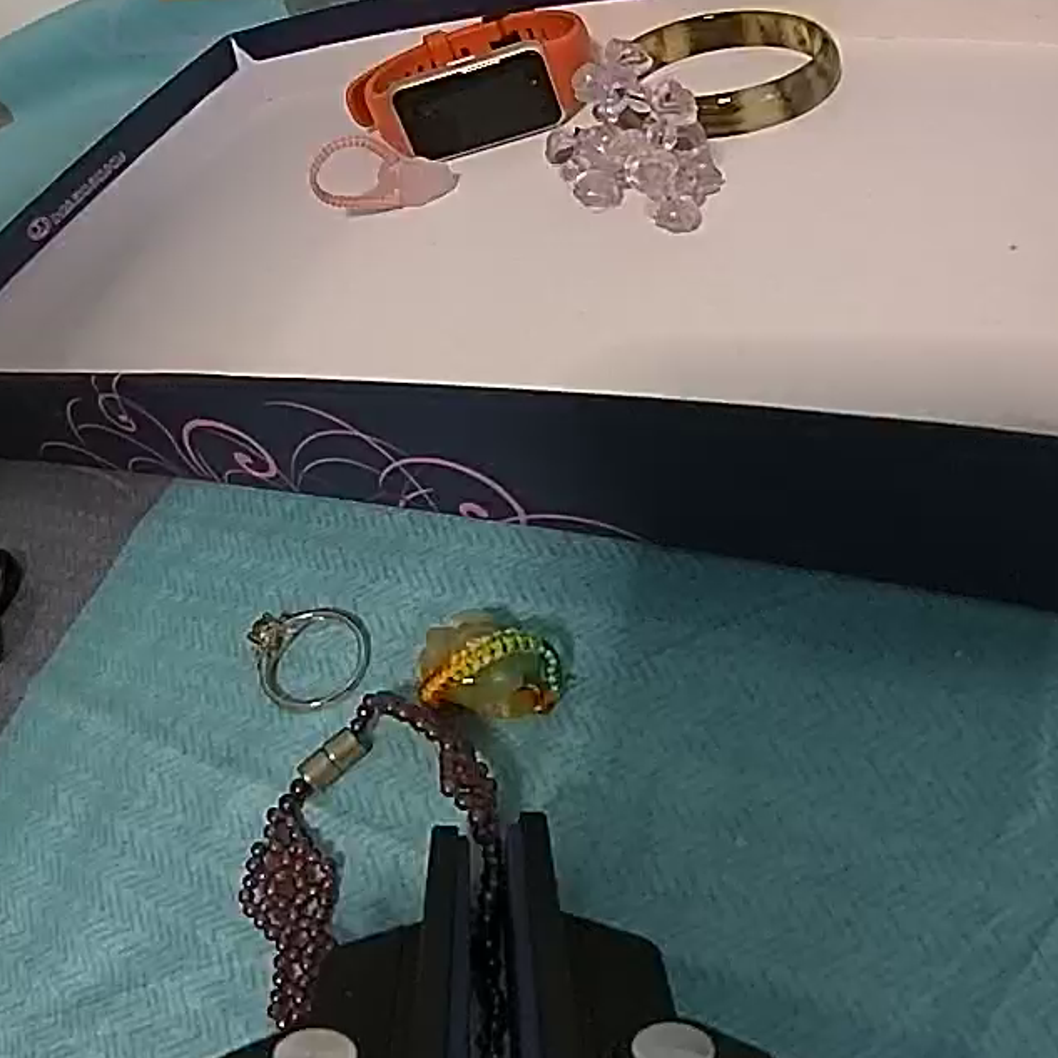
Give a pixel on an orange watch, and its distance along the optical axis in cm.
<468, 101>, 24.2 cm
The navy box at <635, 518> is how far from the camera?
roughly 14.9 cm
